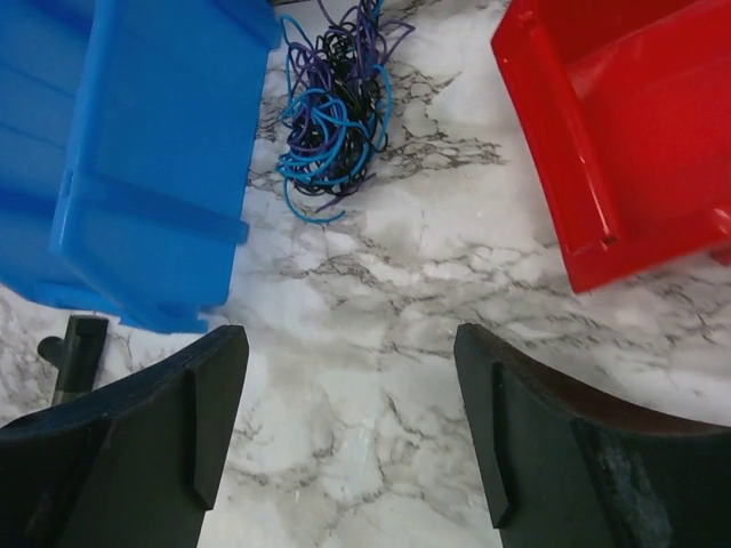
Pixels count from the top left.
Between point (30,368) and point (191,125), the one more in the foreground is point (191,125).
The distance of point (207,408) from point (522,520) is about 8 cm.
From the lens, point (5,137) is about 29 cm away.
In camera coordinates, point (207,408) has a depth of 11 cm.
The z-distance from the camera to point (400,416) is 23 cm.
